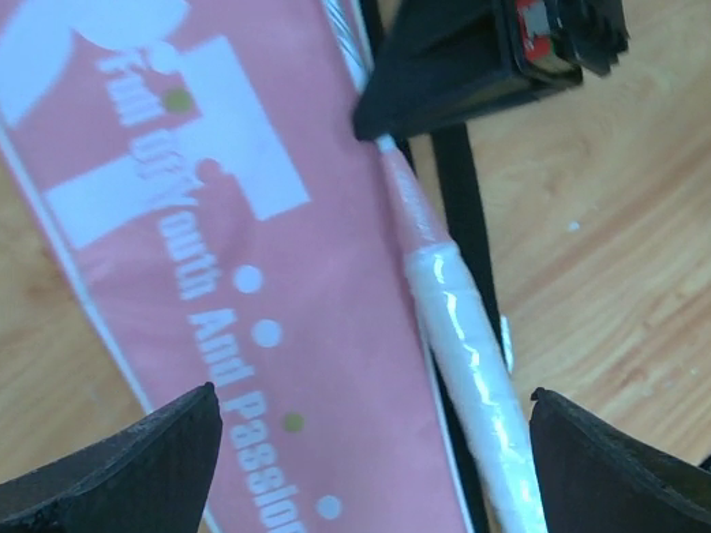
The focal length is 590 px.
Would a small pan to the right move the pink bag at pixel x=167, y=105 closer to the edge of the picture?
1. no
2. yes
2
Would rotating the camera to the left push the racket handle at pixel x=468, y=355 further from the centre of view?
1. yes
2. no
1
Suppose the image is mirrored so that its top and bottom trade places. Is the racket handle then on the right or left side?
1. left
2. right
2
